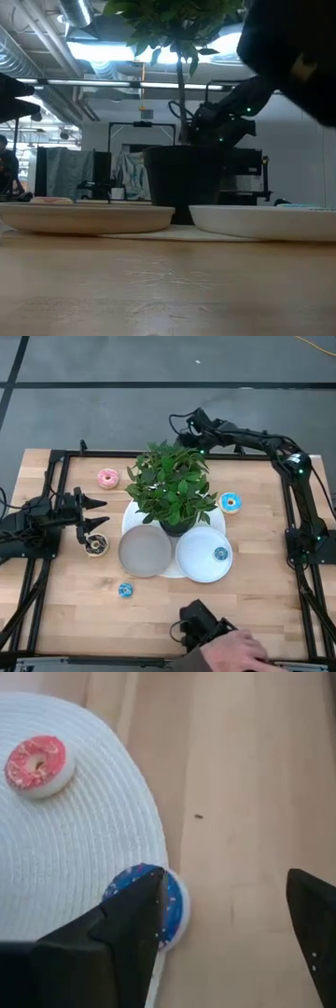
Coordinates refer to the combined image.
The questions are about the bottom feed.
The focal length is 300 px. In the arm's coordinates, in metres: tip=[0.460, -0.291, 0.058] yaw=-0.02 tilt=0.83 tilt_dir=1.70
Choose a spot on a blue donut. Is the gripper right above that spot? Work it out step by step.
Blue donut: pixel (174, 909)
Where the gripper would land: (232, 923)
Gap right in the image ~ -0.028 m
Gap up in the image ~ 0.003 m
Image right, in the arm's axes = (cos(yaw), sin(yaw)) = (cos(-0.02), sin(-0.02)) = (1.000, -0.020)
Image up, in the arm's axes = (-sin(yaw), cos(yaw)) = (0.020, 1.000)
Move = gap right * image right + gap up * image up = -0.028 * (1.000, -0.020) + 0.003 * (0.020, 1.000) = (-0.028, 0.004) m
Goal = tip + move = (0.460, -0.291) + (-0.028, 0.004) = (0.432, -0.287) m
Length of the move = sqrt((-0.028)**2 + 0.004**2) = 0.028 m
Lined up (within 0.02 m)? 0.028 >= 0.02, so no
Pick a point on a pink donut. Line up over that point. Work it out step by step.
Pink donut: pixel (38, 764)
Where the gripper would land: (232, 923)
Gap right in the image ~ -0.125 m
Gap up in the image ~ 0.105 m
Image right, in the arm's axes = (cos(yaw), sin(yaw)) = (cos(-0.02), sin(-0.02)) = (1.000, -0.020)
Image up, in the arm's axes = (-sin(yaw), cos(yaw)) = (0.020, 1.000)
Move = gap right * image right + gap up * image up = -0.125 * (1.000, -0.020) + 0.105 * (0.020, 1.000) = (-0.123, 0.107) m
Goal = tip + move = (0.460, -0.291) + (-0.123, 0.107) = (0.337, -0.184) m
Length of the move = sqrt((-0.123)**2 + 0.107**2) = 0.163 m
Lined up already (within 0.02 m)? 0.163 >= 0.02, so no
